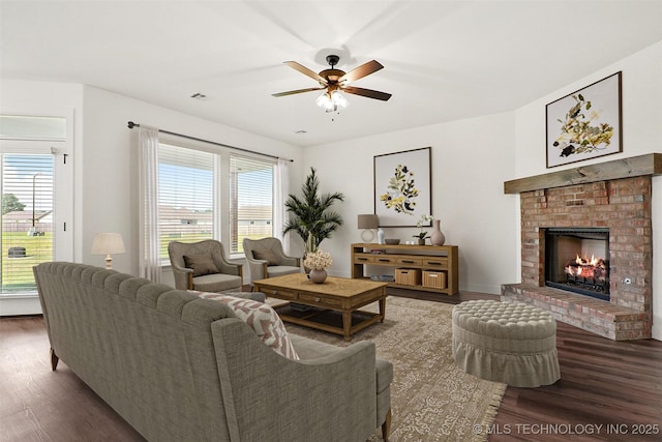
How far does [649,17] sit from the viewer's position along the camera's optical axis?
2781 mm

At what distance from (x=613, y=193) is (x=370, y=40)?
3052 millimetres

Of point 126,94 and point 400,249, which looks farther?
point 400,249

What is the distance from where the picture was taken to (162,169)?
5.09 meters

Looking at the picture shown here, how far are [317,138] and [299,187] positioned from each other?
4.09 feet

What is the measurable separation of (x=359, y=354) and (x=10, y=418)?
2.21 meters

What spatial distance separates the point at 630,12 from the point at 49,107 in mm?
6133

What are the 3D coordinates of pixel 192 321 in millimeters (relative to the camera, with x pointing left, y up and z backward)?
(450, -327, -1081)

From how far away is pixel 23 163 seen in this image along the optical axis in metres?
4.14

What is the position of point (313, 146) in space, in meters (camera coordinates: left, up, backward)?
(0.38, 1.67, -7.43)

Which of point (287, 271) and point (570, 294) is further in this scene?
point (287, 271)

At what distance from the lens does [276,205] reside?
6887 mm

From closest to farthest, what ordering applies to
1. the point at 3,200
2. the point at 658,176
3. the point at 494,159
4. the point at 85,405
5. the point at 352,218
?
the point at 85,405 < the point at 658,176 < the point at 3,200 < the point at 494,159 < the point at 352,218

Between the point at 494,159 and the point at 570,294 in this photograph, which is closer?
the point at 570,294

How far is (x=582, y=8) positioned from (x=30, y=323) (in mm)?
6419

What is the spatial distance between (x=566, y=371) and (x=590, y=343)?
2.79ft

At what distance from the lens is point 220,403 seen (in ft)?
3.51

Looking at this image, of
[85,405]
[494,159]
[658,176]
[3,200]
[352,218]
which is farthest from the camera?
[352,218]

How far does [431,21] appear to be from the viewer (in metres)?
2.82

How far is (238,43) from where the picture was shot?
3.19 m

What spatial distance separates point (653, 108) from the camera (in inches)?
129

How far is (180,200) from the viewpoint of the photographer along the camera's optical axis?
17.5 ft

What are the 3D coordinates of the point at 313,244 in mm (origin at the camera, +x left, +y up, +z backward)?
(358, -499, -6953)
